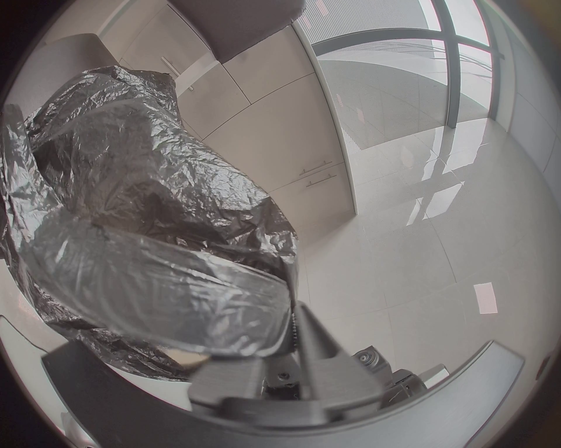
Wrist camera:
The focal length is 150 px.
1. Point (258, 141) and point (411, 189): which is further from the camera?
Point (411, 189).
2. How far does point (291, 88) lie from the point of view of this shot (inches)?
Around 14.3 inches.
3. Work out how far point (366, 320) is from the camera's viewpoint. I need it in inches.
Around 23.7 inches.
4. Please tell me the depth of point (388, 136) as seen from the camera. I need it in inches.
Around 37.9 inches.
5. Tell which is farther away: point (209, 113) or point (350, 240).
Point (350, 240).
